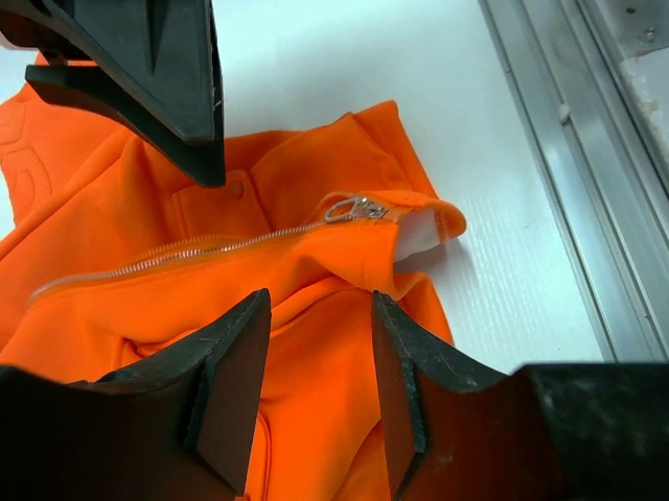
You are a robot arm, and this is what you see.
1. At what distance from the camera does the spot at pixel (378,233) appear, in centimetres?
Roughly 20.9 centimetres.
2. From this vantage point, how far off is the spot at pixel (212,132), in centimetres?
The depth is 16.3 centimetres.
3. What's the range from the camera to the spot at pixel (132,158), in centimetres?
Maybe 33.4 centimetres.
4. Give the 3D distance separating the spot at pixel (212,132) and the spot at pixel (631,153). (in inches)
It comes to 12.3 inches.
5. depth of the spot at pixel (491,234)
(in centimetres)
30.0 centimetres, roughly.
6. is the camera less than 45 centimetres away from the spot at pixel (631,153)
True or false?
true
